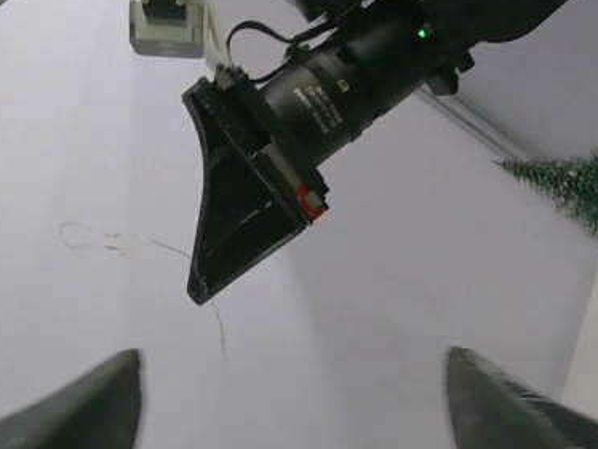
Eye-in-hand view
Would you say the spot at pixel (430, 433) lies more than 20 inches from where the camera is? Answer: yes
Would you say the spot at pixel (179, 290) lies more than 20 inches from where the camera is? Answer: yes
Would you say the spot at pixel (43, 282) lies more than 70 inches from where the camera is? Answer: no
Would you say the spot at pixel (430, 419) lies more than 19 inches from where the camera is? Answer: yes
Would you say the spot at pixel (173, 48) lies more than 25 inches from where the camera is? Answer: no
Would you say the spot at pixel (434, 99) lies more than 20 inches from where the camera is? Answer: yes
